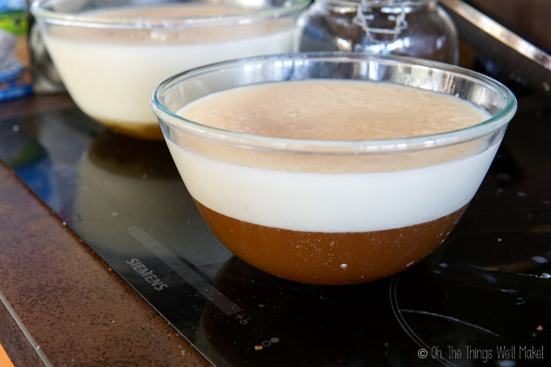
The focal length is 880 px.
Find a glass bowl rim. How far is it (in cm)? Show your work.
Position in the image: (332, 145)
Edge pixels: (153, 109), (514, 112)
Size in pixels = √((514 - 153)² + (112 - 109)²) = 361 px
Actual size ≈ 21.0 cm
Depth = focal length · actual size / size in pixels = 880 · 21.0 / 361 = 51.2 cm
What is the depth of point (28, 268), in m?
0.63
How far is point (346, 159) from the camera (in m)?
0.50
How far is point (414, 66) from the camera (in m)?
0.68
